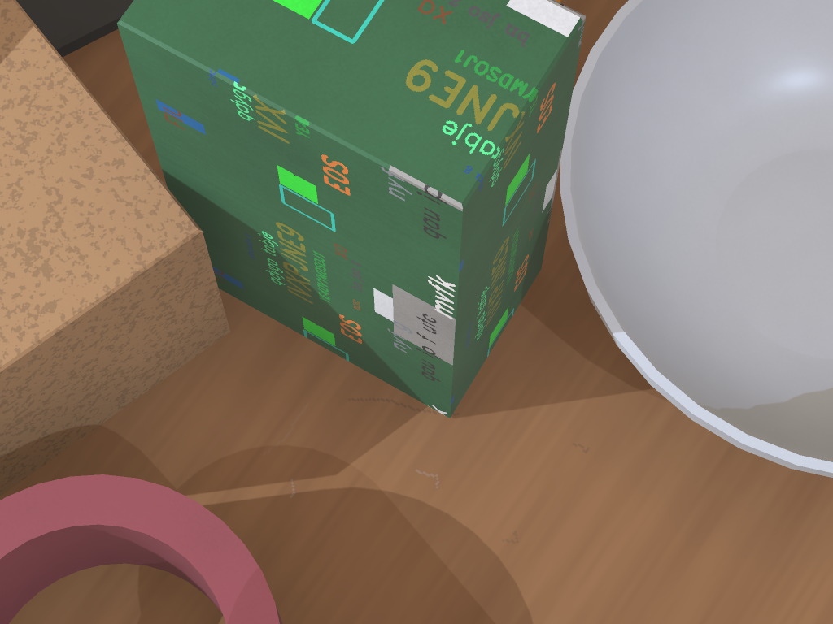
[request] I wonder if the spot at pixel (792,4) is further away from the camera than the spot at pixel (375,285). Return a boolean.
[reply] True
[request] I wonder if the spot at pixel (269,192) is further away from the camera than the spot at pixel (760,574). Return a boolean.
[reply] False
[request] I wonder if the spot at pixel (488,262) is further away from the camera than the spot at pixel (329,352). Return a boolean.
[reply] False
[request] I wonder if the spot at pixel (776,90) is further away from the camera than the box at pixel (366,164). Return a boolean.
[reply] True
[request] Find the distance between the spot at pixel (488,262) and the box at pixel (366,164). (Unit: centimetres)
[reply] 6.9
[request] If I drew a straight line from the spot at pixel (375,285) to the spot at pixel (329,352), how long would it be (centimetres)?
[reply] 8.2
